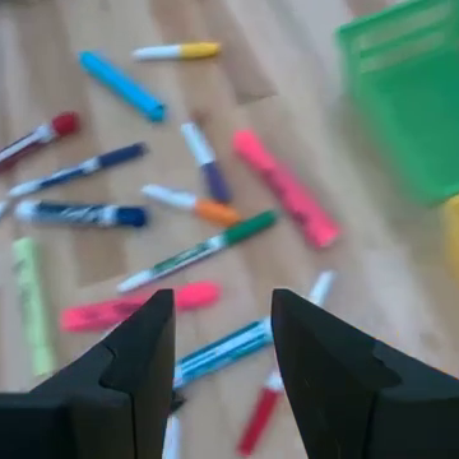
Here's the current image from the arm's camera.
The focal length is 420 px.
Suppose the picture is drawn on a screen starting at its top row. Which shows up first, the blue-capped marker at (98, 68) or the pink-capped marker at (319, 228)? the blue-capped marker
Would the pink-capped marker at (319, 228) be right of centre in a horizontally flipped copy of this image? no
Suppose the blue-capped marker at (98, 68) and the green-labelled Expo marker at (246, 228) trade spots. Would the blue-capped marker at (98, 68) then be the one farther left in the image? no
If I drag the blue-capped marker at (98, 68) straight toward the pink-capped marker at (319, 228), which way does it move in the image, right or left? right
